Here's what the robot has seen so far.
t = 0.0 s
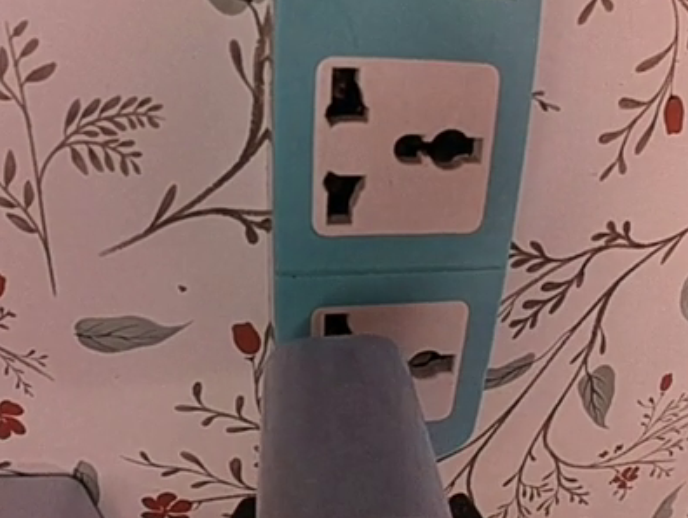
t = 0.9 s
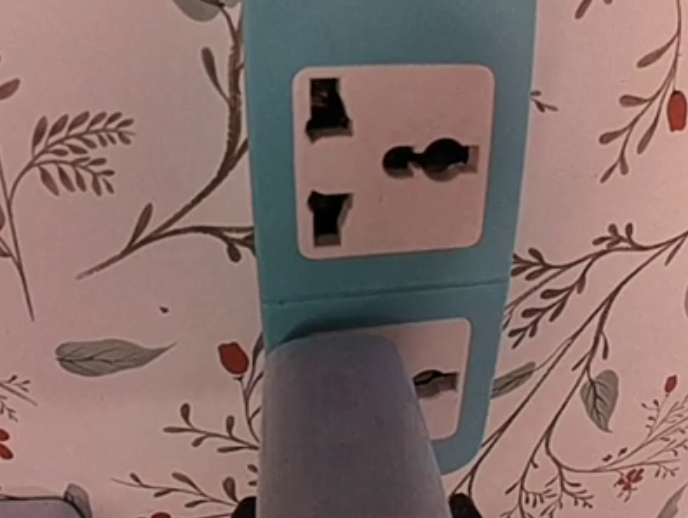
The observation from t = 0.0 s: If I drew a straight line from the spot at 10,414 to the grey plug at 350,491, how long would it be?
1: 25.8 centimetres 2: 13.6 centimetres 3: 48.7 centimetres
2: 13.6 centimetres
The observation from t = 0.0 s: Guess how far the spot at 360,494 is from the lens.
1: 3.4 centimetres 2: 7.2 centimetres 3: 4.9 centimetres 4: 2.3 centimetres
2: 7.2 centimetres
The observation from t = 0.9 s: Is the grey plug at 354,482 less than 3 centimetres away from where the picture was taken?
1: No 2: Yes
1: No
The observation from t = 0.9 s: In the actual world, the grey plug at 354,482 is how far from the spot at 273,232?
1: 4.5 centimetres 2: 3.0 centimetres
1: 4.5 centimetres
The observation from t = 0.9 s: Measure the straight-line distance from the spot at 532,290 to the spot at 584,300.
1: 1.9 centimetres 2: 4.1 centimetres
1: 1.9 centimetres
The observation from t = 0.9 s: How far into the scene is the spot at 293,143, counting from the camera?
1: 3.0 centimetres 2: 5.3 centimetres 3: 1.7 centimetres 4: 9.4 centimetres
4: 9.4 centimetres
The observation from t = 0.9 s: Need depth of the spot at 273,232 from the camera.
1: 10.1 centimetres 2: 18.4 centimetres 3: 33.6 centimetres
1: 10.1 centimetres
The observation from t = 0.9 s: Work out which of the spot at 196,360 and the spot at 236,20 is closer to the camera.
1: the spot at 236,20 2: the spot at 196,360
1: the spot at 236,20
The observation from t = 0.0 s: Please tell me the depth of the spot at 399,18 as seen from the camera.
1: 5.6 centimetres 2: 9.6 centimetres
2: 9.6 centimetres
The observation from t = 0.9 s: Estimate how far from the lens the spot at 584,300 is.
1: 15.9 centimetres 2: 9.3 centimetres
1: 15.9 centimetres
